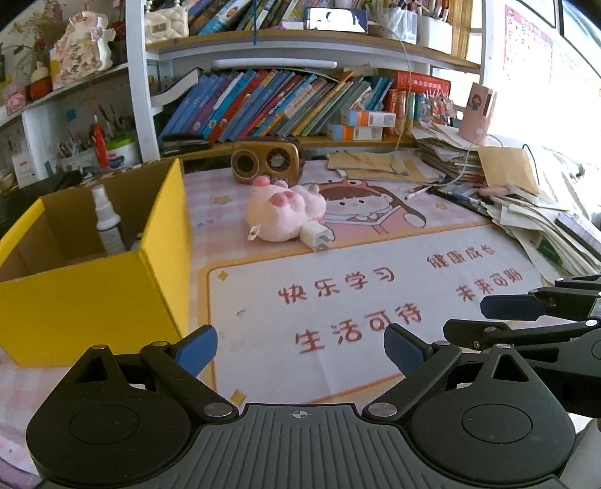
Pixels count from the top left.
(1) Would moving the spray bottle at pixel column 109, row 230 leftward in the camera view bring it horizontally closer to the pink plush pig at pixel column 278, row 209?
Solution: no
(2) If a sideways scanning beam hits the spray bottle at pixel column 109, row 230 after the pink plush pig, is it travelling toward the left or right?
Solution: left
